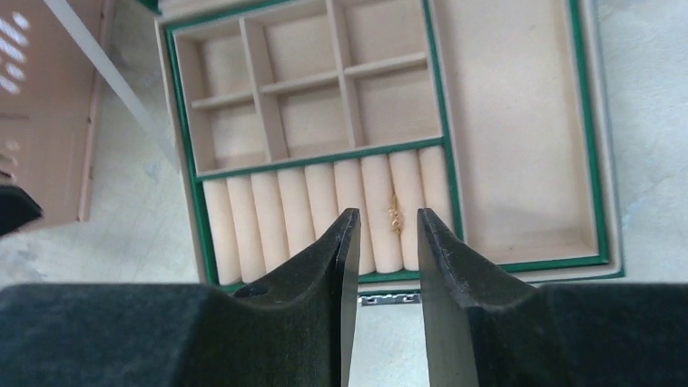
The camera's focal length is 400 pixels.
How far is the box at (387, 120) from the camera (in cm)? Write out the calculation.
Real size ≈ 22.6 cm
Endpoints: (175, 136), (605, 104)
Apparent size = √((605 - 175)² + (136 - 104)²) = 431 px
Depth = focal length × real size / apparent size = 400 × 22.6 / 431 = 21.0 cm
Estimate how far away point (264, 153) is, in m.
0.232
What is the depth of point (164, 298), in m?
0.033
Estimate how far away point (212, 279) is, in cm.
23.0
